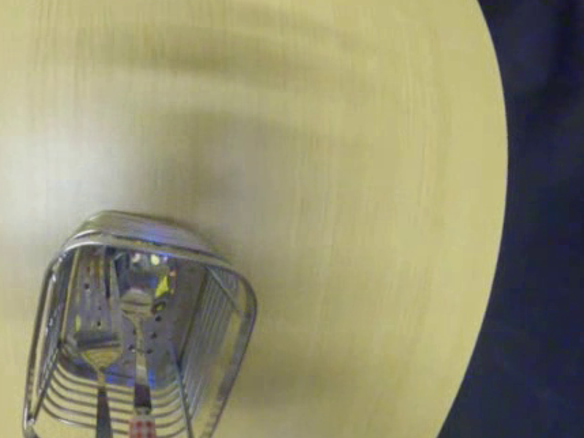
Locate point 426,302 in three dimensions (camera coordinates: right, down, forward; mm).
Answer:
(101, 60, 305)

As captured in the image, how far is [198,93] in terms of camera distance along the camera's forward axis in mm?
238

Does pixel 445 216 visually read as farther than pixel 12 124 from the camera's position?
Yes

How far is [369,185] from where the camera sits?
0.28 m

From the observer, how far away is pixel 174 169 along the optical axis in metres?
0.24

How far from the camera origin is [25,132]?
20.4cm

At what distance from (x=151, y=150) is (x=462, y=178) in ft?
0.70

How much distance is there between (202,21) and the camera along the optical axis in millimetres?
235

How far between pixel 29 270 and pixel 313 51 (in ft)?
0.76

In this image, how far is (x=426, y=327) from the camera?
0.31 m

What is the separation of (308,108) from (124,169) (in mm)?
117

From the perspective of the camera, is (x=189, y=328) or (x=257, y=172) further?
(x=257, y=172)

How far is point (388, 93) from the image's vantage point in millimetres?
279

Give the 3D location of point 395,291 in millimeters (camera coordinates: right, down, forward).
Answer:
(73, 51, 294)

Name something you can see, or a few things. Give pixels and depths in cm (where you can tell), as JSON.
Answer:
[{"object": "table", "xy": [193, 104], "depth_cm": 23.7}, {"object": "wire cutlery holder", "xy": [177, 380]}]

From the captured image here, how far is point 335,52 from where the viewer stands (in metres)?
0.26

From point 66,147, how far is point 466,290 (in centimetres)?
29.3

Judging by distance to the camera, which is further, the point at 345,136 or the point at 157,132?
the point at 345,136
